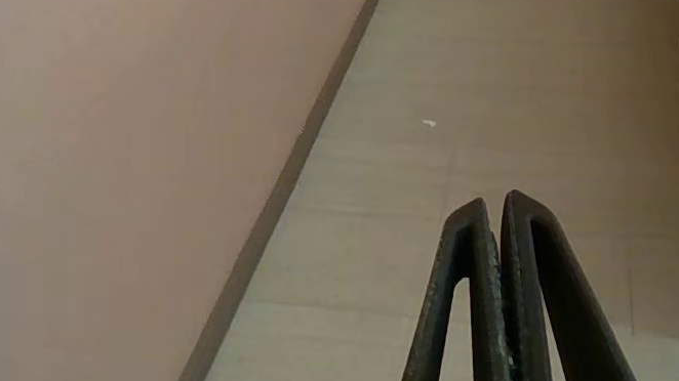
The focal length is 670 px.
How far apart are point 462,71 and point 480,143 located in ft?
0.800

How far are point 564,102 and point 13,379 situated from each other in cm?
100.7

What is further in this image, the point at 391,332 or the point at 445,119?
the point at 445,119

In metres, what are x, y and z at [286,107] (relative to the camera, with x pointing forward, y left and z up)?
(1.124, 0.080, 0.134)

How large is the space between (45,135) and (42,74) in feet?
0.168

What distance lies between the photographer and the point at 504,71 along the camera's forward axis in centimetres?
133.8

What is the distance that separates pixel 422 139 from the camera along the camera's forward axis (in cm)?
120.2

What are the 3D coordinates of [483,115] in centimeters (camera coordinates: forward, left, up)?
(123.9, -27.3, 14.1)

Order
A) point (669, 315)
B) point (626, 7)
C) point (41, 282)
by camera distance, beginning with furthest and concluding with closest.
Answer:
point (626, 7)
point (669, 315)
point (41, 282)

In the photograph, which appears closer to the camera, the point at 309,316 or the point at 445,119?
the point at 309,316

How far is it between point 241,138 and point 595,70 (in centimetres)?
75.0

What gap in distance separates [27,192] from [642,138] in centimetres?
95.9

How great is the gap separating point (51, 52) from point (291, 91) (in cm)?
55.7

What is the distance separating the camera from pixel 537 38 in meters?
1.418

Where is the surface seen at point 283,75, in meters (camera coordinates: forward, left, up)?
(1.108, 0.083, 0.182)

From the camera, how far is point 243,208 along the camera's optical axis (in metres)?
0.990

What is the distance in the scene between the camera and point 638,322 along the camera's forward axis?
0.839 m

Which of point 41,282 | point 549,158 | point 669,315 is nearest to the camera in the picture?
point 41,282

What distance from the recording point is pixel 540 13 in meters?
1.501

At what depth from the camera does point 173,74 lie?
80.2 cm

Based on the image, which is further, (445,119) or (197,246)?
(445,119)

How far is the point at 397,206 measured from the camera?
1.078 meters

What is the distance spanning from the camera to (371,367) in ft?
2.802
